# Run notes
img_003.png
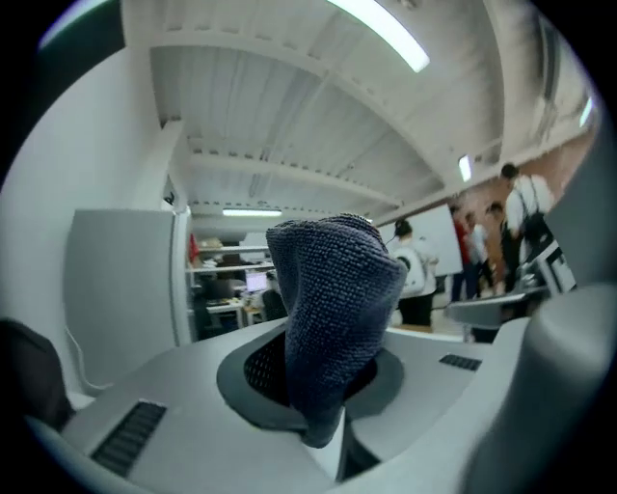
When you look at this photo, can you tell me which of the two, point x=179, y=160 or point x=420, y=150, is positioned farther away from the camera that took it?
Point x=420, y=150 is more distant.
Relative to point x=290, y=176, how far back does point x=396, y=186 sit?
Just about 1.16 m.
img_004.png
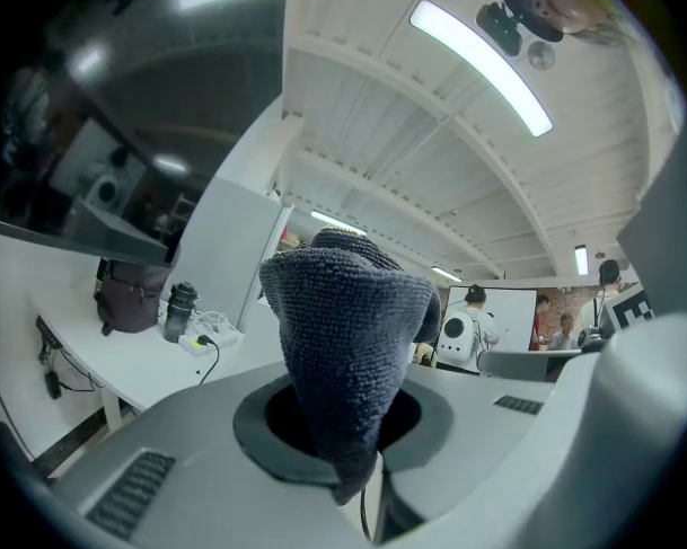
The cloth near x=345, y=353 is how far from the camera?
It's 0.06 m away.
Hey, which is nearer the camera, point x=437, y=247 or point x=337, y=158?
Point x=337, y=158 is closer.
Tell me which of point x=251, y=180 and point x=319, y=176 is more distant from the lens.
Point x=319, y=176 lies farther out.
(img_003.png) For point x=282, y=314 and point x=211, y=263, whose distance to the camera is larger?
Point x=211, y=263 is deeper.
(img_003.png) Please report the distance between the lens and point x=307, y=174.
Estimated at 2.47 m.
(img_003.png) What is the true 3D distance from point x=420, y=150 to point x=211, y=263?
Roughly 4.54 m in a straight line.
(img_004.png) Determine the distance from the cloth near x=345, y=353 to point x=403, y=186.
Estimated: 2.87 m.
